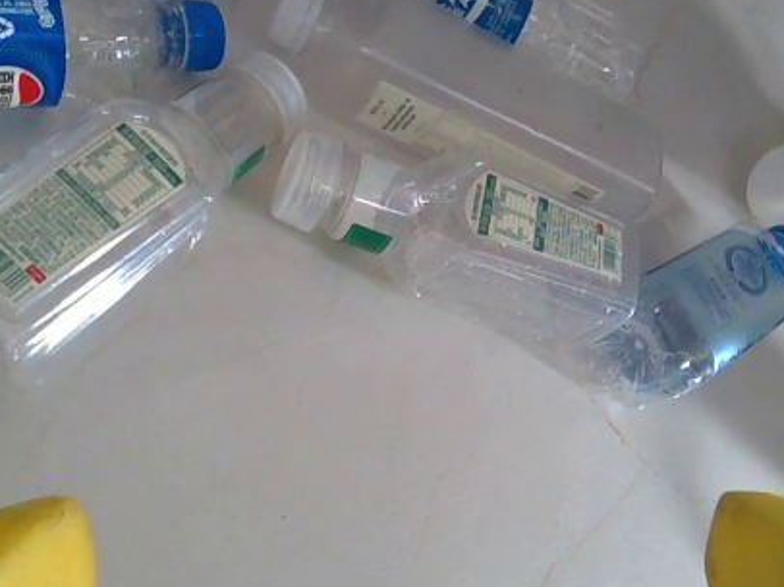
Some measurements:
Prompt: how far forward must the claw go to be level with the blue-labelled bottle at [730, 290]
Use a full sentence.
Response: For the fingertips to be even with the blue-labelled bottle at [730, 290], the arm must advance 10.1 in.

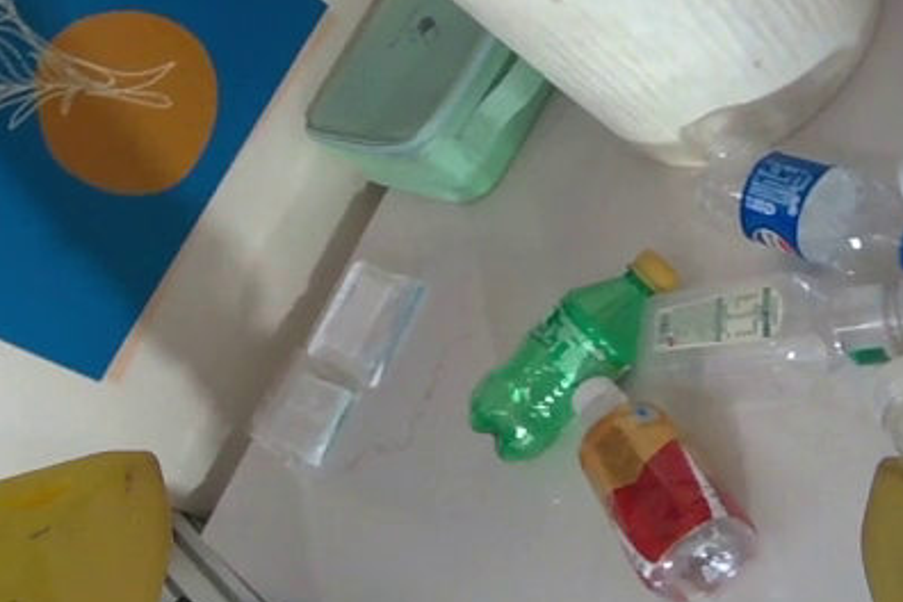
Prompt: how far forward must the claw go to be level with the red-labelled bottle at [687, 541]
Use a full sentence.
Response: For the fingertips to be even with the red-labelled bottle at [687, 541], the arm must advance 9.5 in.

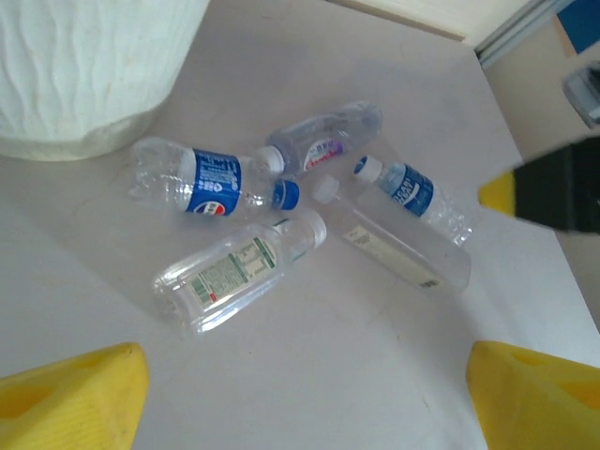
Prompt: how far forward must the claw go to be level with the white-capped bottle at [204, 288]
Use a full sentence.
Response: For the fingertips to be even with the white-capped bottle at [204, 288], the arm must advance 6.1 in.

